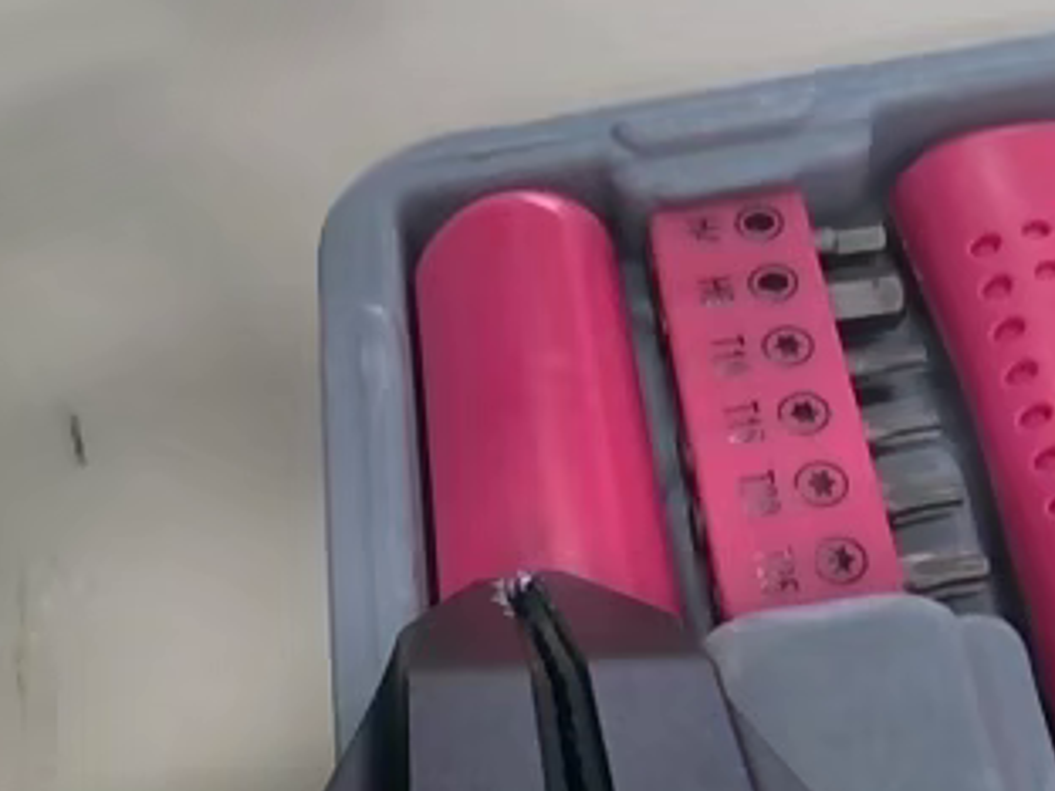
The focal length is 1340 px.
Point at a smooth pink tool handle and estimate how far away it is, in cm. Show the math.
Location: (539, 397)
Edge pixels: (424, 415), (639, 398)
Apparent size = sqrt((639 - 424)^2 + (415 - 398)^2) = 216 px
Actual size: about 2.1 cm
Distance from the camera = focal length * actual size / apparent size = 1340 * 2.1 / 216 = 13.0 cm
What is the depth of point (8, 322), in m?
0.17
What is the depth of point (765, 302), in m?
0.13
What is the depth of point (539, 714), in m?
0.07
